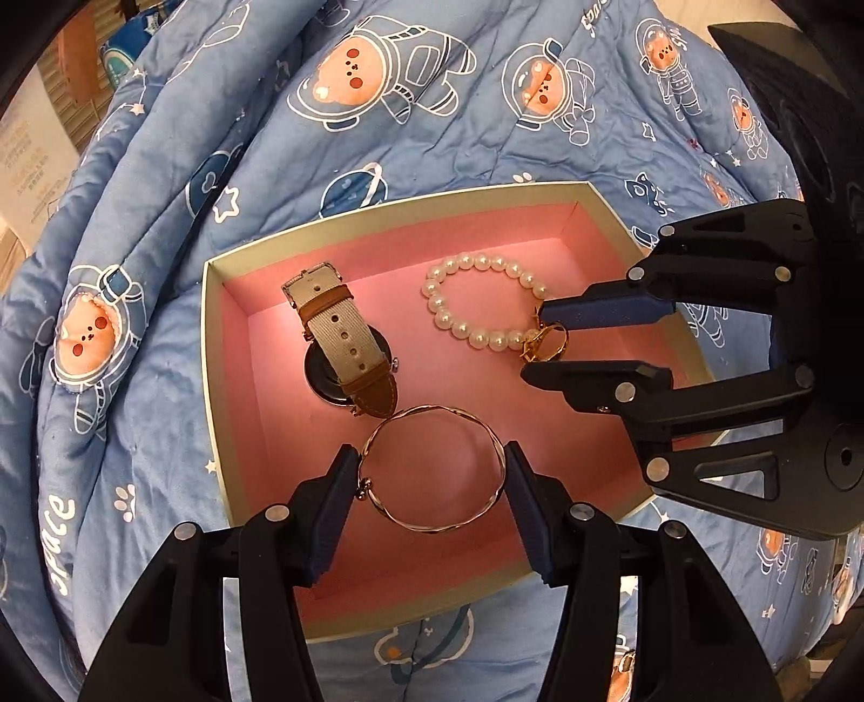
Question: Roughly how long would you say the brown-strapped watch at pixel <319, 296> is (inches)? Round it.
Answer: 2 inches

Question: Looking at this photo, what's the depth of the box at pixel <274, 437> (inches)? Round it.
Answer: 5 inches

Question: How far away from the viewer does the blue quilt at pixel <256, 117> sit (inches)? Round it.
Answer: 5 inches

